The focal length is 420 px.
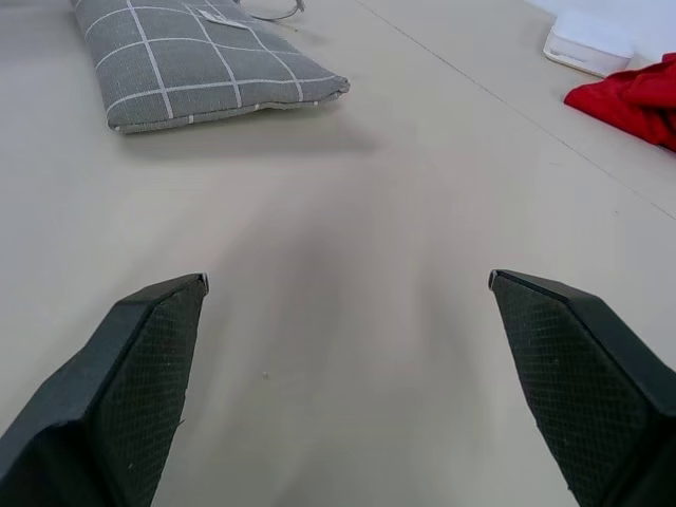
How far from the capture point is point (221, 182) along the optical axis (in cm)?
19.1

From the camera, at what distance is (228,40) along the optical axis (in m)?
0.222

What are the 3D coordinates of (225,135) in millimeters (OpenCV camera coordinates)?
(-56, -61, 217)

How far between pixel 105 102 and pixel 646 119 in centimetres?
38.8

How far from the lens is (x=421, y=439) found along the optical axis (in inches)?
4.97

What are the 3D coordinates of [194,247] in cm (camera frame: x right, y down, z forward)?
(-5.3, -0.2, 16.0)

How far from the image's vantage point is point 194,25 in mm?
221

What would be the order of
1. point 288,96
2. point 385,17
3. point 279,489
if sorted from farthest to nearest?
point 385,17 → point 288,96 → point 279,489

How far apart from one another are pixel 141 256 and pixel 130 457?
10.1cm

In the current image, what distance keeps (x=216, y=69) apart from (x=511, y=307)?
176mm

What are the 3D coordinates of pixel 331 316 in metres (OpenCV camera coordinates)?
(0.000, 0.023, 0.152)

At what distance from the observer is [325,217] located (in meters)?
0.188

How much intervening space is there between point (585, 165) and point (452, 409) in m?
0.239

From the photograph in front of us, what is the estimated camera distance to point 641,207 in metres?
0.266

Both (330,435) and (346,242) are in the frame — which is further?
(346,242)

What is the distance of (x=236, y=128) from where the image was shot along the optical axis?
22.3 centimetres

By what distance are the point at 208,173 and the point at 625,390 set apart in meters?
0.177

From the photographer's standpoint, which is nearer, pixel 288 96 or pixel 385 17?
pixel 288 96

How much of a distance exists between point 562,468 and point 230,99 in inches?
7.58

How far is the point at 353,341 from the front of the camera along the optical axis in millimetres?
146

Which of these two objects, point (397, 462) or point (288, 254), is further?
point (288, 254)

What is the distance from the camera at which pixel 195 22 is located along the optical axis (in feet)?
0.734

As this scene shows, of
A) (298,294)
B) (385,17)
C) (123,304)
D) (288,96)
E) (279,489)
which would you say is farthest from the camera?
(385,17)
